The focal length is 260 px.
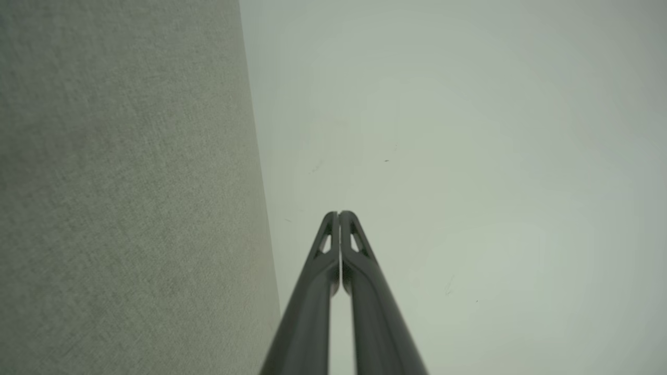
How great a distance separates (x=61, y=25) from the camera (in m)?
0.098

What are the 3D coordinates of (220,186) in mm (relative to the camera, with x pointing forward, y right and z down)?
(236, -102, 7)

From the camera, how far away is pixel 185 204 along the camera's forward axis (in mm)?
185

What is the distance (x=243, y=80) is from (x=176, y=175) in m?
0.160

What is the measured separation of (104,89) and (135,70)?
0.024 metres

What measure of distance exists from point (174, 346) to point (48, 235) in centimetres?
12.6

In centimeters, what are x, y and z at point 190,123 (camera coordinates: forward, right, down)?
(18.7, -10.3, -4.0)

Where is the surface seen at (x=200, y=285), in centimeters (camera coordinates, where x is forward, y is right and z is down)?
(21.0, -10.8, 8.9)

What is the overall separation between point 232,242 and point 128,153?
0.514 ft

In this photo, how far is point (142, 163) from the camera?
0.473 feet

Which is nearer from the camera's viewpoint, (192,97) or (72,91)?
(72,91)

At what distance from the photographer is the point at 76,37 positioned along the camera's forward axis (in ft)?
0.342

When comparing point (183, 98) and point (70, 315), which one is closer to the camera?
point (70, 315)

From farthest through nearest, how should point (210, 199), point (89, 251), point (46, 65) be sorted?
point (210, 199) → point (89, 251) → point (46, 65)

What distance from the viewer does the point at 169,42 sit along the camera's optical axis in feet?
0.531

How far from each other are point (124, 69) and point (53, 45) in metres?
0.034

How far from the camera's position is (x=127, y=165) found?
134 millimetres

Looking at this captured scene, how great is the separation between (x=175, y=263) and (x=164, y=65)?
13.1 cm

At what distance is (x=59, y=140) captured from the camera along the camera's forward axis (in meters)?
0.100

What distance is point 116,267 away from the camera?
130 millimetres

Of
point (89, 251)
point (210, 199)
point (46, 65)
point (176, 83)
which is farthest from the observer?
point (210, 199)

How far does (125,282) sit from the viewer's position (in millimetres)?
135

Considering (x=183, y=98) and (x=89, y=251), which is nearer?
(x=89, y=251)
